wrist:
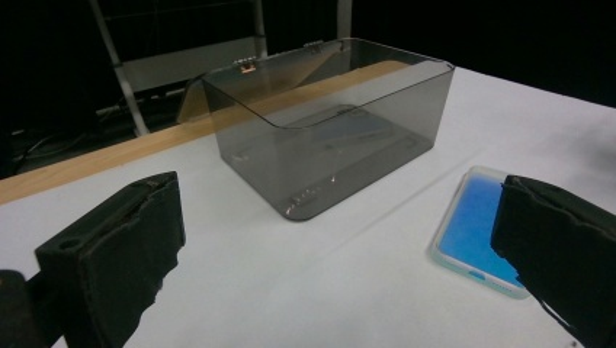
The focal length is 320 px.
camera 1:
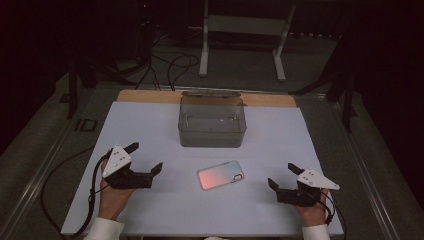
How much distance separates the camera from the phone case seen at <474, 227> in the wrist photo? 281 mm
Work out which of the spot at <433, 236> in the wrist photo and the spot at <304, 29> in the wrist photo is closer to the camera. the spot at <433, 236> in the wrist photo
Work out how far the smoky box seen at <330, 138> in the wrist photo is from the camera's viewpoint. 258 mm
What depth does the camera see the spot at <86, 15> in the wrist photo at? 1345 mm
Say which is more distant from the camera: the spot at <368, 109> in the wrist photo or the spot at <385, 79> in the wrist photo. the spot at <385, 79> in the wrist photo
